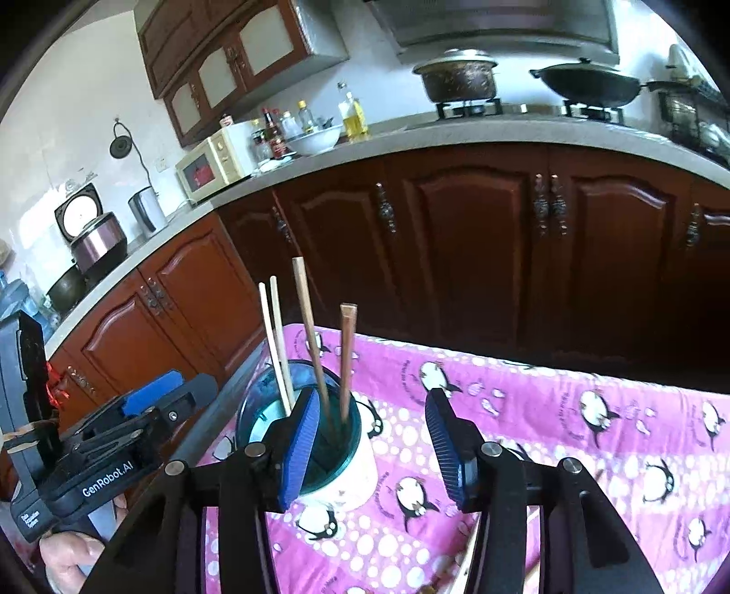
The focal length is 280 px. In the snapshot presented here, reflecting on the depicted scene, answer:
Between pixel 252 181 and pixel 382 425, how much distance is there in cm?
86.9

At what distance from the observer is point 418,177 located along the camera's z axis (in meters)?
0.60

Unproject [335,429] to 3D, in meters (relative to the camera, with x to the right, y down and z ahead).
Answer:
(-0.031, 0.099, 0.253)

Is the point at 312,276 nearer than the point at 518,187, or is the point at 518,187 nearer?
the point at 518,187

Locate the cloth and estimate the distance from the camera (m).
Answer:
[570, 411], 0.227 m

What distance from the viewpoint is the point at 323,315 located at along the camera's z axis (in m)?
1.17

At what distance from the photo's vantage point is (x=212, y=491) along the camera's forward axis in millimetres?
66

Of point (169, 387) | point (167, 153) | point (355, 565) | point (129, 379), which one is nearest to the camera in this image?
point (169, 387)

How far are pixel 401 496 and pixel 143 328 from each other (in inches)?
41.13

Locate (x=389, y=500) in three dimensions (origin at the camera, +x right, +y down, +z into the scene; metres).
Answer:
(0.024, 0.188, 0.260)

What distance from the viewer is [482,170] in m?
0.52

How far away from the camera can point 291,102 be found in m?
1.05

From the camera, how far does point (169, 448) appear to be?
36.30 inches

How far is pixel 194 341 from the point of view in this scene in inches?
39.95

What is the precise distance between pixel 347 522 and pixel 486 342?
75.1cm

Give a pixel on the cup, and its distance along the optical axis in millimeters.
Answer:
(351,480), 212 millimeters

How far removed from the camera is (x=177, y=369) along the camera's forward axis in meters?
0.95

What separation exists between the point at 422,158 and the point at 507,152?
0.643ft

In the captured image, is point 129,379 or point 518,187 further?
point 129,379
